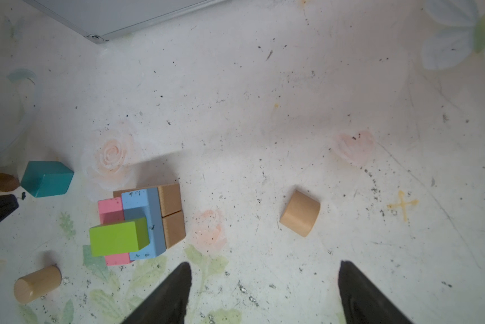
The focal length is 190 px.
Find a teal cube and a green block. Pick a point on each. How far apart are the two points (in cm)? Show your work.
Teal cube: at (48, 177), depth ~ 22.3 cm
Green block: at (121, 237), depth ~ 16.5 cm
Gap across the image ~ 13.9 cm
Depth gap = 22.3 - 16.5 = 5.8 cm
Straight-line distance = sqrt(gap across the image**2 + depth gap**2) = sqrt(13.9**2 + 5.8**2) = 15.1 cm
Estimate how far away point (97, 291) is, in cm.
24.2
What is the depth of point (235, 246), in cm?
20.7
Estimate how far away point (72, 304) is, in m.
0.250
